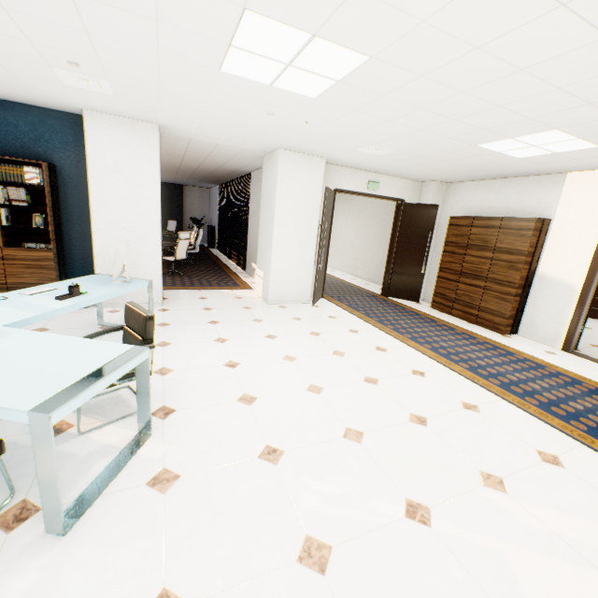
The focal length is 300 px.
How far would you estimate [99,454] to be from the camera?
213 cm

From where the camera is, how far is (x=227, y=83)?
3002mm

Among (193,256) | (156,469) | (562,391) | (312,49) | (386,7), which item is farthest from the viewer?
(193,256)

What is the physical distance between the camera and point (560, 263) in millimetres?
5285

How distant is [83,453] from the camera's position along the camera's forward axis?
2127mm

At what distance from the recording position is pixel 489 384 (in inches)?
147

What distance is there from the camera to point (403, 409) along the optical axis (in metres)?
3.04

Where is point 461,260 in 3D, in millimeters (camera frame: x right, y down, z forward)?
(3567, -853, 6578)

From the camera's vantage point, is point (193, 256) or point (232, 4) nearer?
point (232, 4)

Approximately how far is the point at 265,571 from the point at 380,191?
719cm

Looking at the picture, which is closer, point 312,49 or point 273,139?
point 312,49

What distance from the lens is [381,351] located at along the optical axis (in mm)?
4430

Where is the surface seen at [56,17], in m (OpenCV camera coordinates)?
(-1.77, -2.06, 2.18)

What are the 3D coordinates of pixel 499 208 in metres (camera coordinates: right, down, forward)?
(4.18, -1.88, 6.23)

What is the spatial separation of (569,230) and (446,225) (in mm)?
2550

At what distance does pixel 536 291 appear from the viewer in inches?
221

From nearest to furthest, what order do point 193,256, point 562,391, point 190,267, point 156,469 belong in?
point 156,469 < point 562,391 < point 190,267 < point 193,256

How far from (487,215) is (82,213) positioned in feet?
25.7

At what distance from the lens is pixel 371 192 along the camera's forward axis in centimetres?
704

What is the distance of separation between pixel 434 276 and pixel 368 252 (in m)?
2.88

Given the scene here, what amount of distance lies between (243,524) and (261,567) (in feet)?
0.83

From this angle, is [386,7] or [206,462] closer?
[386,7]

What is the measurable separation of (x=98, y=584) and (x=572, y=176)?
7.56m
